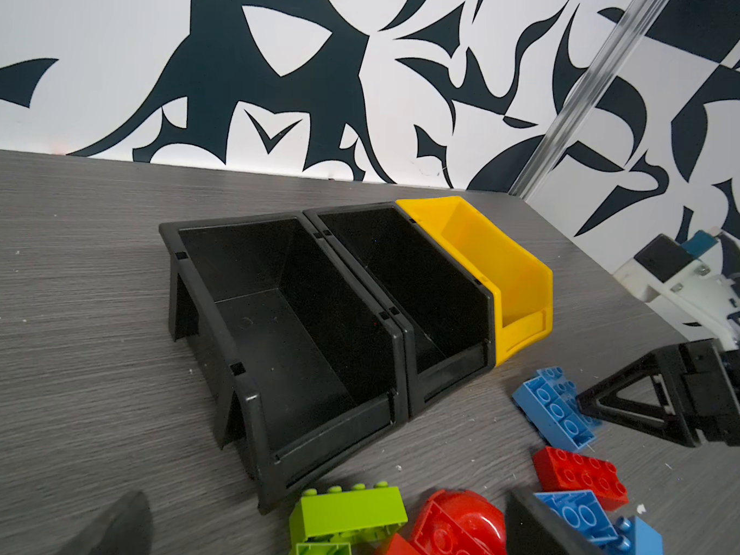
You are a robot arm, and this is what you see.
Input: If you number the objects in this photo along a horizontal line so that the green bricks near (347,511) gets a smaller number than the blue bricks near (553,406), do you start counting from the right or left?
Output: left
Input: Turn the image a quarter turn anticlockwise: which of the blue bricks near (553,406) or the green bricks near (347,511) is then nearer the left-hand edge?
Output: the blue bricks
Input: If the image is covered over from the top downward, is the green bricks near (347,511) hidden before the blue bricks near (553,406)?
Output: no
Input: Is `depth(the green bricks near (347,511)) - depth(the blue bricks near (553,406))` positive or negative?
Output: negative
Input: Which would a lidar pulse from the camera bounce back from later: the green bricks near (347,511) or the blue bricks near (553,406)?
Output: the blue bricks
